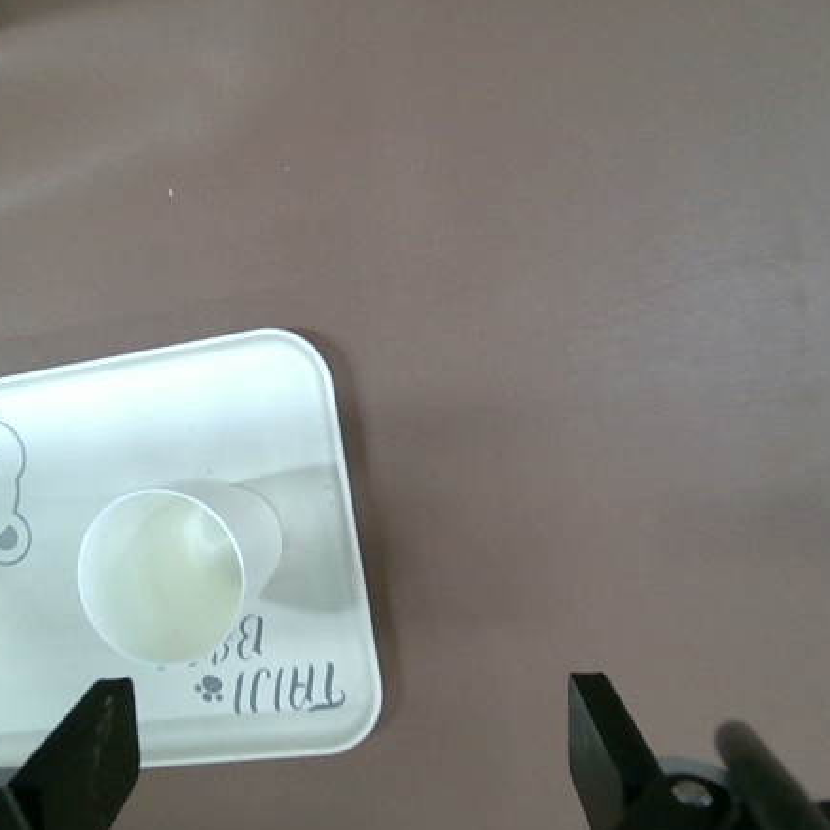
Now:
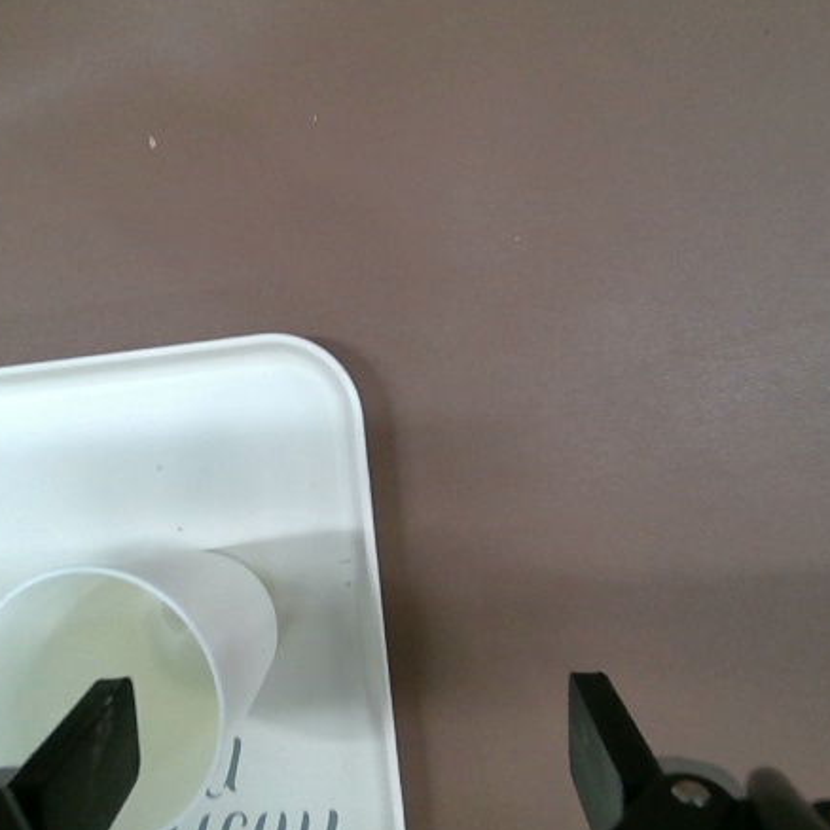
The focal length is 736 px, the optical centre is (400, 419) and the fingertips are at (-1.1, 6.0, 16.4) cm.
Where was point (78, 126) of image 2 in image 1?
[115, 184]
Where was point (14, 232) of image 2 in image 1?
[74, 264]
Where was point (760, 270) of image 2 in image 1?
[610, 260]
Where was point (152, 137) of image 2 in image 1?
[170, 189]
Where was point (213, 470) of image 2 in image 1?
[230, 428]
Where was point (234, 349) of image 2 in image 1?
[238, 341]
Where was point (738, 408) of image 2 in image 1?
[599, 362]
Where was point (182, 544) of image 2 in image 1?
[212, 482]
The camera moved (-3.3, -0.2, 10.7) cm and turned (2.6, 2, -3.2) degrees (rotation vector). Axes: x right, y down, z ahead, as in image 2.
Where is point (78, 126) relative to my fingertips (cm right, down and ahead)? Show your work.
Match in image 1: (115, 184)
Lens distortion: small
Without the rotation = (115, 184) rotated by (-2.6, -2, 3.2) degrees = (102, 201)
Shift in y = 201 - 126 = 75 px
Pixels from centre = 201 - 419 = -218 px
Depth = (focal length × move down - pixels from centre × move ahead) / shift = (736 × (-0.2) - (-218) × 10.7) / 75 = (-147.2 - (-2332.6)) / 75 = 2185.4 / 75 = 29.1 cm
Right of the camera ≈ -12.9 cm
Down from the camera ≈ -11.8 cm
From the fingertips = (right, down, depth) - fingertips = (-12.9, -11.8, 29.1) - (-1.1, 6.0, 16.4) = (-11.8, -17.8, 12.7) cm
Between the fingers? no
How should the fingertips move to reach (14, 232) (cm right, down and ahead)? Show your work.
Match in image 1: (74, 264)
Lens distortion: small
Without the rotation = (74, 264) rotated by (-2.6, -2, 3.2) degrees = (54, 278)
Shift in y = 278 - 232 = 46 px
Pixels from centre = 278 - 419 = -141 px
Depth = (focal length × move down - pixels from centre × move ahead) / shift = (736 × (-0.2) - (-141) × 10.7) / 46 = (-147.2 - (-1508.7)) / 46 = 1361.5 / 46 = 29.6 cm
Right of the camera ≈ -15.7 cm
Down from the camera ≈ -7.6 cm
From the fingertips = (right, down, depth) - fingertips = (-15.7, -7.6, 29.6) - (-1.1, 6.0, 16.4) = (-14.6, -13.6, 13.2) cm
Between the fingers? no
